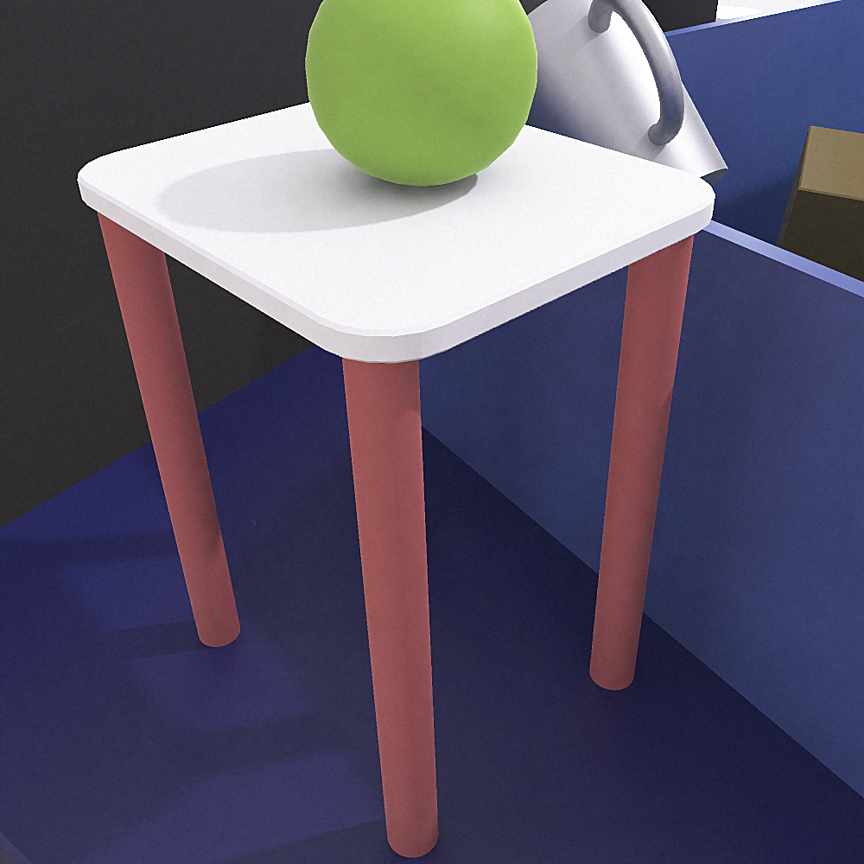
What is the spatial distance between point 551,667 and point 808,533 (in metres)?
0.118

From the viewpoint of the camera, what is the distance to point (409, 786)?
28.9 centimetres

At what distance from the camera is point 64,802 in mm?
331

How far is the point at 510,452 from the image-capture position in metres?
0.445

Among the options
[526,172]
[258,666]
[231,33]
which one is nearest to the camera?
[526,172]

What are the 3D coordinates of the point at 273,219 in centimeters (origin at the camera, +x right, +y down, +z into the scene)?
(-4.1, -5.5, 24.8)

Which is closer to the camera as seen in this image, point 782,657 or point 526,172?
point 526,172

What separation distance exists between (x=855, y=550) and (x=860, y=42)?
0.443m

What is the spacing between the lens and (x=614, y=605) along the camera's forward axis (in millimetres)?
340

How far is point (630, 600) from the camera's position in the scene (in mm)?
337

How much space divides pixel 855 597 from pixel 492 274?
167mm

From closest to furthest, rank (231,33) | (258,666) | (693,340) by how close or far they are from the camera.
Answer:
1. (693,340)
2. (258,666)
3. (231,33)

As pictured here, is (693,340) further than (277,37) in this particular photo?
No

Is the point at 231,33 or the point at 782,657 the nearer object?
the point at 782,657

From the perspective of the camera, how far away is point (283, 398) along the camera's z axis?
54.1 cm

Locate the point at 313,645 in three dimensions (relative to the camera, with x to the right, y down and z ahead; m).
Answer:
(-0.048, 0.087, 0.387)

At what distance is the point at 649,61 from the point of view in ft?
1.262

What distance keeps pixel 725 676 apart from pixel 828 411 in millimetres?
130

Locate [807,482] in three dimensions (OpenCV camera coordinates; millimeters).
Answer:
(117, 16, 297)

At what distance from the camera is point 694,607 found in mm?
367

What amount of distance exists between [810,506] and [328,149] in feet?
0.611

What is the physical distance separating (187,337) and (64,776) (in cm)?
44.9

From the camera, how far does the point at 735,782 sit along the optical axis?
1.082 feet
